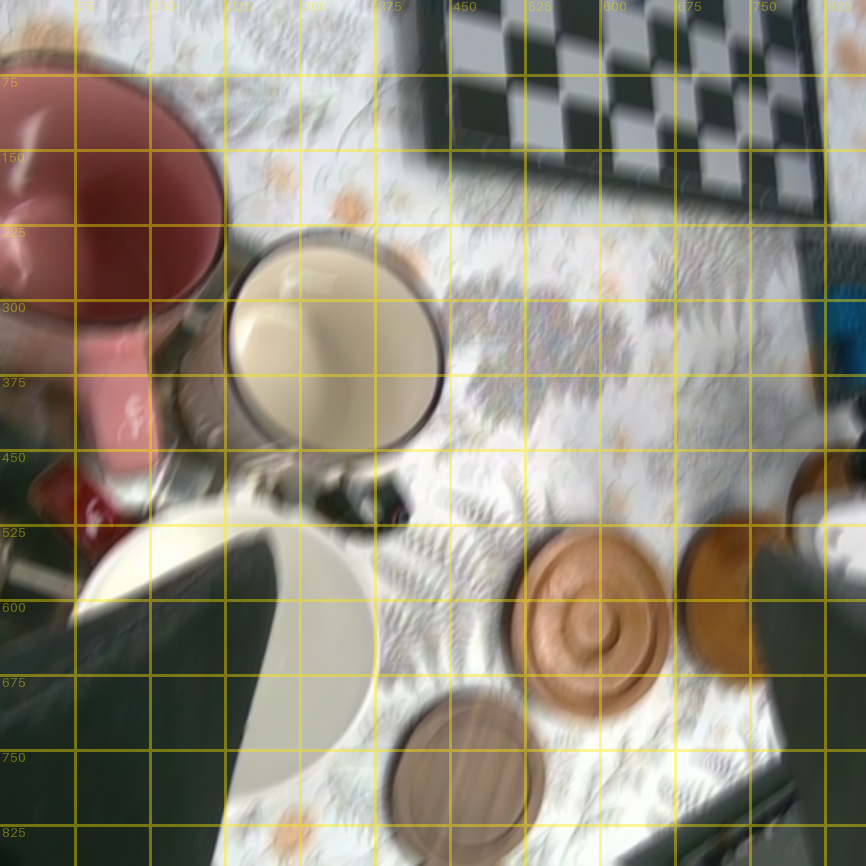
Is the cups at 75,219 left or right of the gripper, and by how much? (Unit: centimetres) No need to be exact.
19 cm left
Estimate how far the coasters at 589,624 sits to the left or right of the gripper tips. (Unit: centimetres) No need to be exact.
4 cm right
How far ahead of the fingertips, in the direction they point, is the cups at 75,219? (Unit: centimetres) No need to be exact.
22 cm
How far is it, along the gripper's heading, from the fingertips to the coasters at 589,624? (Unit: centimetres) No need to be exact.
15 cm
